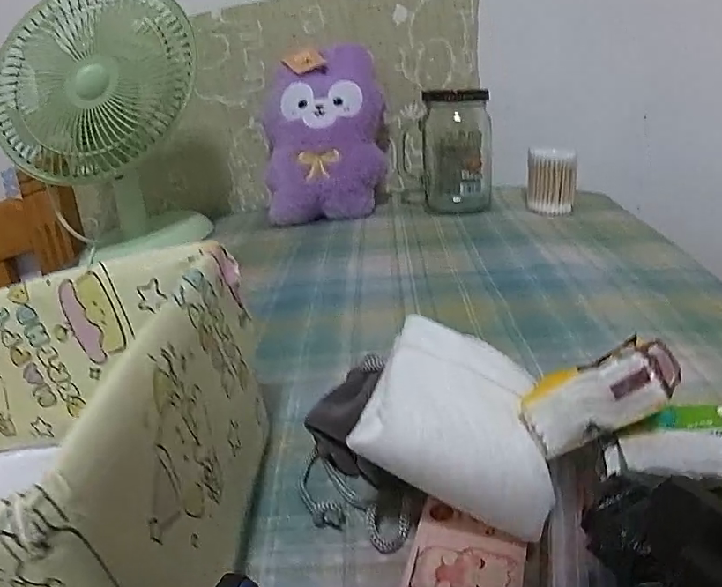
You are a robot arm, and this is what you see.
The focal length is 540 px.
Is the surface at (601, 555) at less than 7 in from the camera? Yes.
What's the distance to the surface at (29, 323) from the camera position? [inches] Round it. 9 in.
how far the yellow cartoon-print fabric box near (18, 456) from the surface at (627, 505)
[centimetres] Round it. 29 cm.
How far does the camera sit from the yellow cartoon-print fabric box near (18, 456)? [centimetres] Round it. 24 cm.
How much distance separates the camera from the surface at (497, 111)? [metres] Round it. 0.66 m.
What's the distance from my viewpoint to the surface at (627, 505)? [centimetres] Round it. 13 cm.
